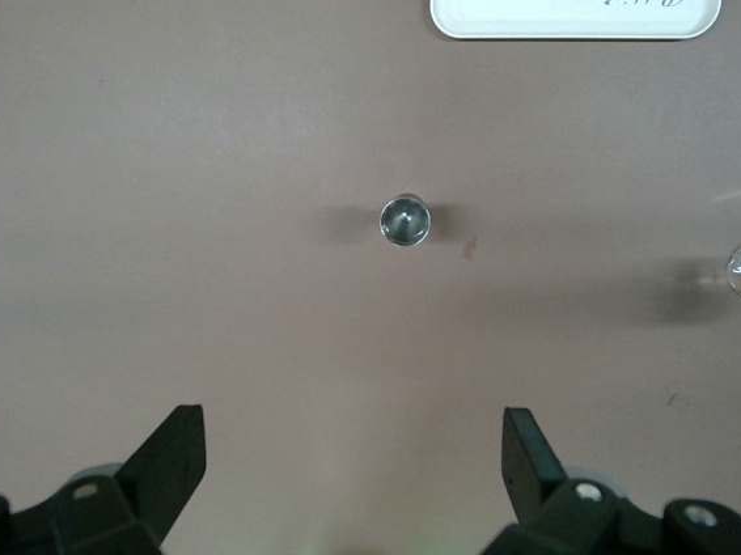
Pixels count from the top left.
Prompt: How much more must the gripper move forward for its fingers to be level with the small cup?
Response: ~322 millimetres

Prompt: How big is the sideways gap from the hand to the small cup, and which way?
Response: 29 millimetres to the right

